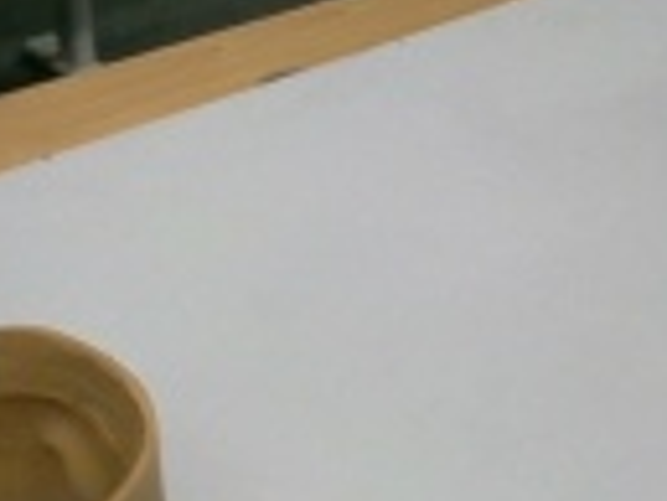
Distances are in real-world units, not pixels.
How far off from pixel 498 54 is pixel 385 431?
11.47 inches

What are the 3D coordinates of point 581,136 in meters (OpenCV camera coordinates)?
(0.111, -0.051, 0.492)

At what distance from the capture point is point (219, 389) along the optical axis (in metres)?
0.34

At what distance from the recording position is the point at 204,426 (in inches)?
12.98

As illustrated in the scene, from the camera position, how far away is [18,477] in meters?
0.25

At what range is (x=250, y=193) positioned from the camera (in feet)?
1.45

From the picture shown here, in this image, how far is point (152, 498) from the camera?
0.21 meters

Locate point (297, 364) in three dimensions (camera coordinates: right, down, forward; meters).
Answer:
(-0.011, 0.036, 0.355)

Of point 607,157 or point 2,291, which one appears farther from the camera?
point 607,157

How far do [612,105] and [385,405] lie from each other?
24.3 cm

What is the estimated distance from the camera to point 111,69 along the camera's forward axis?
1.896 ft

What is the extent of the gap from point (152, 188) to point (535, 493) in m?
0.20

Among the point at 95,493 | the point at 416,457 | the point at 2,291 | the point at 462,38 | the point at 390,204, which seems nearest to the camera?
the point at 95,493

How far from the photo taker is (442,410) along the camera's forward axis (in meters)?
0.34

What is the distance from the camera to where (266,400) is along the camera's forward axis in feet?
1.12

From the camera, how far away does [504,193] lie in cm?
44.9

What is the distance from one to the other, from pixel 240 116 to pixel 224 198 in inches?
2.81

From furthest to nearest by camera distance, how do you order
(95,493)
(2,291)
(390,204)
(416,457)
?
(390,204) > (2,291) > (416,457) > (95,493)

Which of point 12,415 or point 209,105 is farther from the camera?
point 209,105

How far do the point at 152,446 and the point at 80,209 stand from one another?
23.1 centimetres

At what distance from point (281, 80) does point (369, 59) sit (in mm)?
53

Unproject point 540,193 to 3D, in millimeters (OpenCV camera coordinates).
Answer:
(84, -23, 450)
